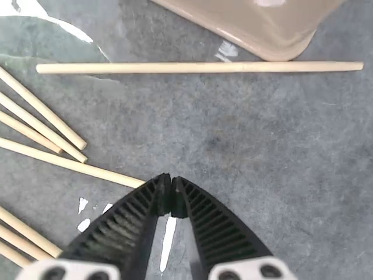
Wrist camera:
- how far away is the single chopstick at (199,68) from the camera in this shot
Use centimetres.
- 16.1cm
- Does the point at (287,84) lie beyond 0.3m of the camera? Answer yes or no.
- no
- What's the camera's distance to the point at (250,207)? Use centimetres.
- 16.0cm
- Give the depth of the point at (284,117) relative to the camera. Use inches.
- 6.2in
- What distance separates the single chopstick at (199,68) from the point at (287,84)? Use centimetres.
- 5.3cm
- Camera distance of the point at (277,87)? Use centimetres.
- 15.7cm
